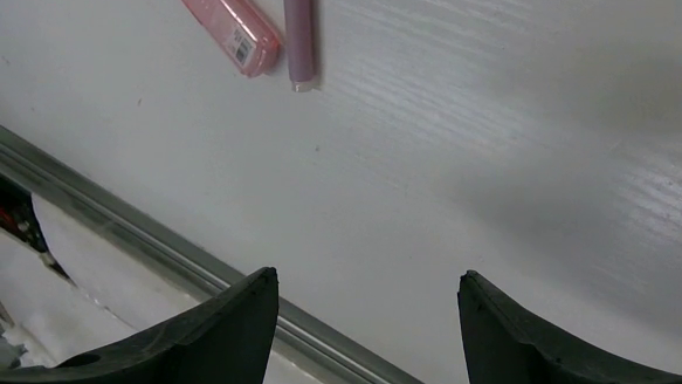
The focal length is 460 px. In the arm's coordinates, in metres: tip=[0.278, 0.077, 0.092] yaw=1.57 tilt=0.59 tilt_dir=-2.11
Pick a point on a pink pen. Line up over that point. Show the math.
Pink pen: at (295, 35)
Spot straight below the gripper: (460, 179)
Gap right in the image ≈ -0.080 m
Gap up in the image ≈ 0.055 m
Image right, in the arm's axes = (cos(yaw), sin(yaw)) = (cos(1.57), sin(1.57)) = (0.001, 1.000)
Image up, in the arm's axes = (-sin(yaw), cos(yaw)) = (-1.000, 0.001)
Move = gap right * image right + gap up * image up = -0.080 * (0.001, 1.000) + 0.055 * (-1.000, 0.001) = (-0.055, -0.080) m
Target = tip + move = (0.278, 0.077) + (-0.055, -0.080) = (0.223, -0.003) m
Distance to move = sqrt((-0.055)^2 + (-0.080)^2) = 0.097 m
Lined up to begin with (within 0.02 m)? 0.097 >= 0.02, so no
